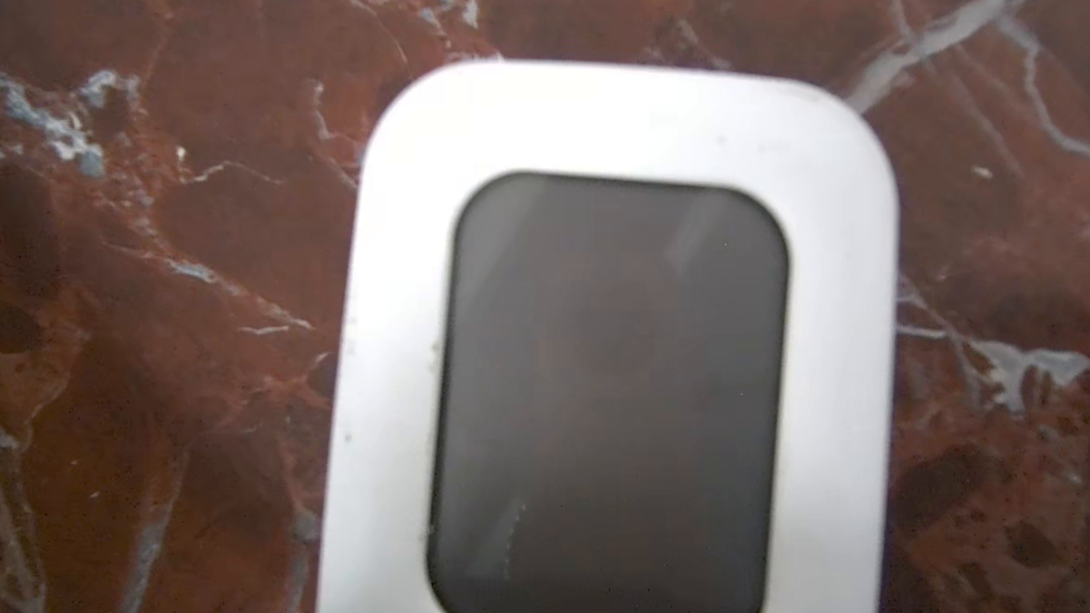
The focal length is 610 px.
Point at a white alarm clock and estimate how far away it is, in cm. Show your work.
Location: (600, 565)
Opposite edges: (331, 448), (884, 481)
Span in pixels = √((884 - 331)² + (481 - 448)²) = 554 px
True span ≈ 6.8 cm
Depth = focal length × true span / span in pixels = 610 × 6.8 / 554 = 7.5 cm
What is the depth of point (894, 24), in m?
0.112
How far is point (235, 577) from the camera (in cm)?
11.6
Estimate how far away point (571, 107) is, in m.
0.076
